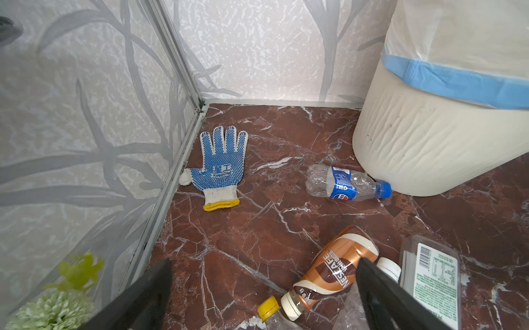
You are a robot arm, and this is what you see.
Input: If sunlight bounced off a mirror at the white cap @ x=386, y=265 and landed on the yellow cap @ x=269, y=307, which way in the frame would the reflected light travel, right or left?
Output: Left.
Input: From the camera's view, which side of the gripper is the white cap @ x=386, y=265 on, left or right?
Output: Right.
